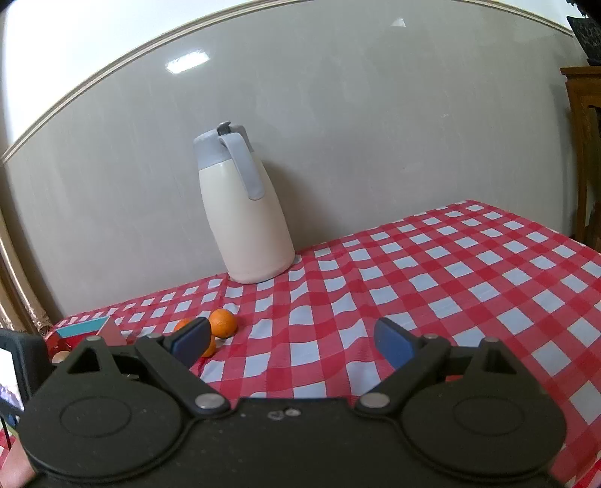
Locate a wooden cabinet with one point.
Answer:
(586,150)

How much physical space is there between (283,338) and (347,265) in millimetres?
176

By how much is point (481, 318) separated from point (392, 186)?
1.292 feet

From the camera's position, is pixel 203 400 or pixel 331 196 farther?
pixel 331 196

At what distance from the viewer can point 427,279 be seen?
0.335 metres

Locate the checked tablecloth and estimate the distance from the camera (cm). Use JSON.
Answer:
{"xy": [470, 285], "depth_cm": 28.9}

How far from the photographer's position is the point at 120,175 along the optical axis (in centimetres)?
52.9

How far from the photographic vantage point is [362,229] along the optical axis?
0.594 meters

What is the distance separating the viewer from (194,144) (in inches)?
16.49

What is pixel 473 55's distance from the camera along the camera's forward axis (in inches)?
17.83

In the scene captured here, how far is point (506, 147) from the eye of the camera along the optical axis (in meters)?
0.533

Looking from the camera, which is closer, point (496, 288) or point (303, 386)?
point (303, 386)

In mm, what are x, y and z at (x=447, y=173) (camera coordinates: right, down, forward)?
(356, -188, 556)

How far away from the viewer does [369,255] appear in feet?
1.458

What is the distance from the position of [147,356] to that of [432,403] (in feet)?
0.261

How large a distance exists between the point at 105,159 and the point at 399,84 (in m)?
0.678

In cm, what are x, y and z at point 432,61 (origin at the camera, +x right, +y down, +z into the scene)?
(31.9, -44.1, 46.6)

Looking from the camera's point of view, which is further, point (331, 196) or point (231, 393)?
point (331, 196)

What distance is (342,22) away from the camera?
43.8 cm
